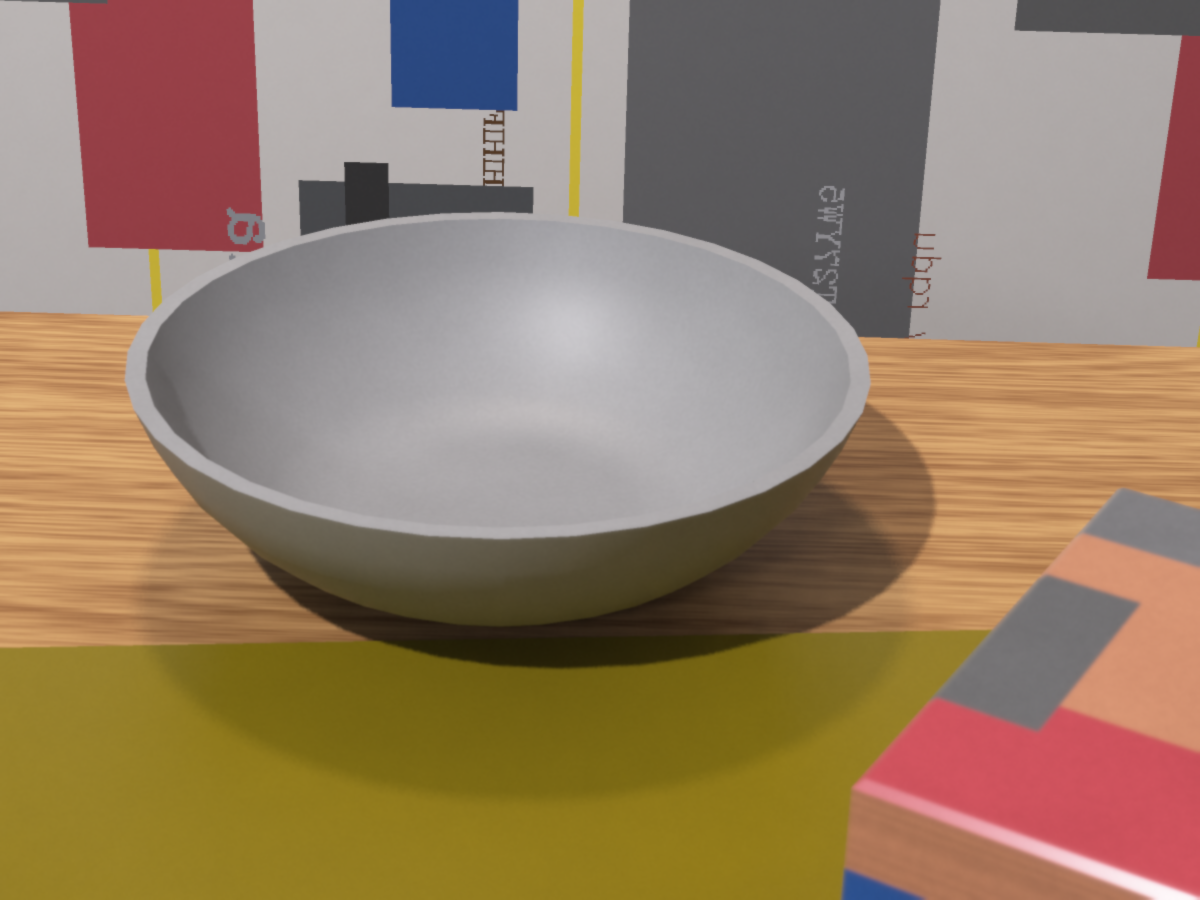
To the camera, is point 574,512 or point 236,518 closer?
point 236,518

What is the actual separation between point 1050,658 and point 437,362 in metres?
0.205

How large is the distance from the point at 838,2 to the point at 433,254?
0.302 meters

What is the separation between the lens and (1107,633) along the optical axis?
22.3 cm

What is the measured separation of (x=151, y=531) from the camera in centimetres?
38.1

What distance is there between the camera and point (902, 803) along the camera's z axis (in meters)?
0.200

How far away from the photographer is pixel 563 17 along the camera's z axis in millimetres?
686

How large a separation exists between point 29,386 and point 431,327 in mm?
74

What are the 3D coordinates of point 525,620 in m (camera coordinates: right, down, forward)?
(-0.011, 0.024, 0.339)

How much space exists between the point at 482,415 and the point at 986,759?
0.210 meters

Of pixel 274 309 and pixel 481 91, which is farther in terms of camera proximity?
pixel 481 91

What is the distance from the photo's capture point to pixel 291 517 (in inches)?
12.69

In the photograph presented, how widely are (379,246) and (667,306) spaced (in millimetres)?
50

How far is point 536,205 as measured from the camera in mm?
713

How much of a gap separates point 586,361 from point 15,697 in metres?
0.119

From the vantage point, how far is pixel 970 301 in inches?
28.55

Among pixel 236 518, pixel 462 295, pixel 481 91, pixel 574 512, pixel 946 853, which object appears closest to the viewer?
pixel 946 853

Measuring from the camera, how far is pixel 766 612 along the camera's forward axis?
36.4cm

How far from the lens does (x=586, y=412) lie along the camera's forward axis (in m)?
0.405

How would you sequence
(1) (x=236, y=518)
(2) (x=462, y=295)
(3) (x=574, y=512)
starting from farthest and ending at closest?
(2) (x=462, y=295), (3) (x=574, y=512), (1) (x=236, y=518)

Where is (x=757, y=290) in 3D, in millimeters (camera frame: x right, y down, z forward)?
(26, -26, 395)

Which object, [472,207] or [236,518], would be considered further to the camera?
[472,207]

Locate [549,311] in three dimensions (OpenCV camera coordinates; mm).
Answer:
(-9, -24, 412)
